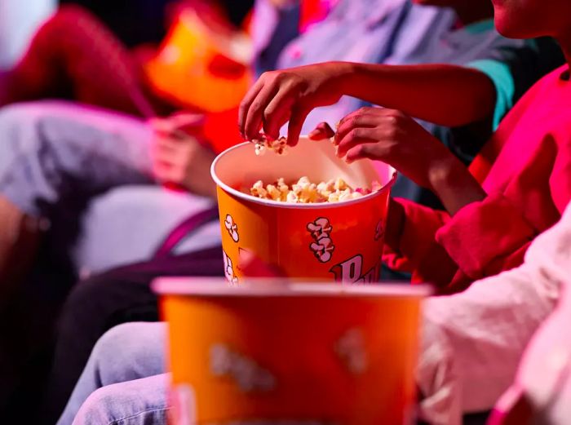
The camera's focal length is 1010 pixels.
For the popcorn bucket at pixel 303,225, the width is 16.0 cm.
At its longest, the bucket rim at pixel 284,289 measures roughly 20.2 cm.
Measured point to point, the bucket rim at pixel 284,289 and the popcorn bucket at pixel 303,225 are 20.9 cm apart.
